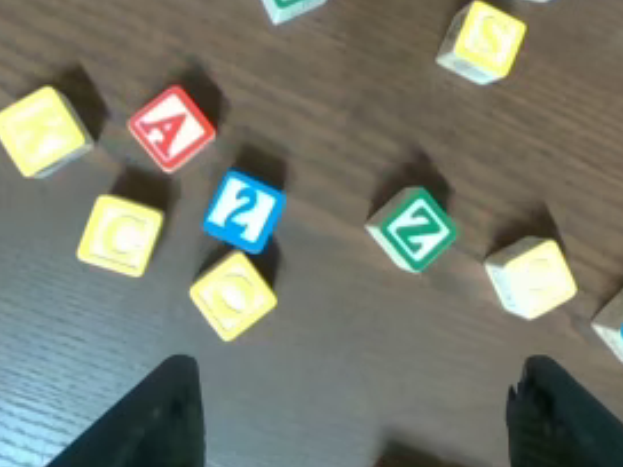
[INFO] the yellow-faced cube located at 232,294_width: 3.0 centimetres
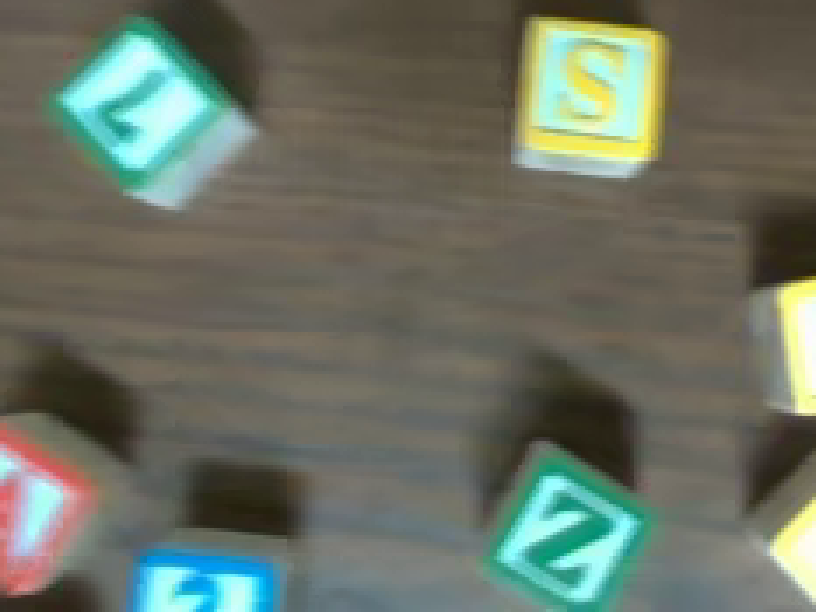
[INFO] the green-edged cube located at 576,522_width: 3.2 centimetres
